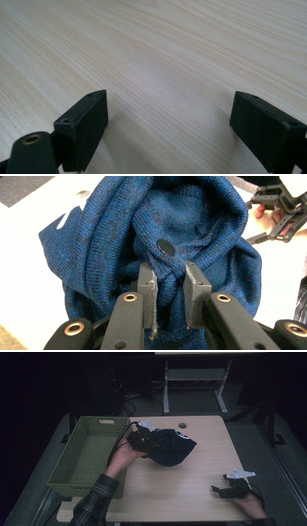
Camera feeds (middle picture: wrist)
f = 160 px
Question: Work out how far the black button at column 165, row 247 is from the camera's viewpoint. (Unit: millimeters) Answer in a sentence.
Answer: From the lens, the black button at column 165, row 247 is about 95 mm away.

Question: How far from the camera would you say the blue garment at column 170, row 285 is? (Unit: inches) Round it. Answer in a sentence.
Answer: The distance between the lens and the blue garment at column 170, row 285 is 4 in.

